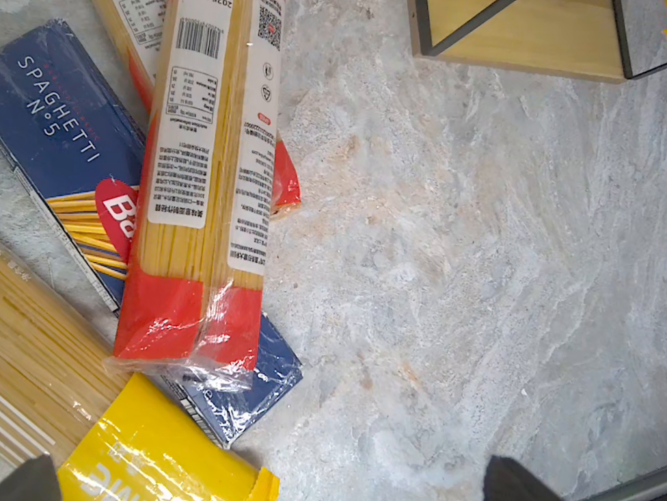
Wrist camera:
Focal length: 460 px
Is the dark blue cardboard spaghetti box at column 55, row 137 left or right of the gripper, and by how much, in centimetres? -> 13.1 centimetres left
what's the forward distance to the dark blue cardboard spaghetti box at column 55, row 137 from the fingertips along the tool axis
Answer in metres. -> about 0.199 metres
